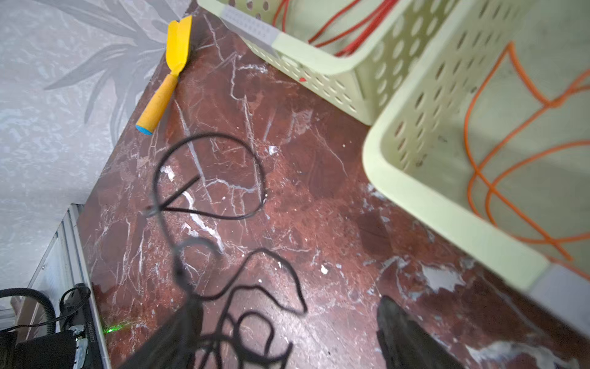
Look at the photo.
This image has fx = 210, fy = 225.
<question>Before approaching the yellow trowel at (172, 64), how far must I move horizontally and vertically to be lined up? I need it in millimeters.</question>
<answer>left 198 millimeters / up 102 millimeters</answer>
<question>Compute the distance along the gripper's forward axis from the finger tips to the yellow trowel at (172, 64). I need it in millimeters.</question>
<answer>358 millimeters</answer>
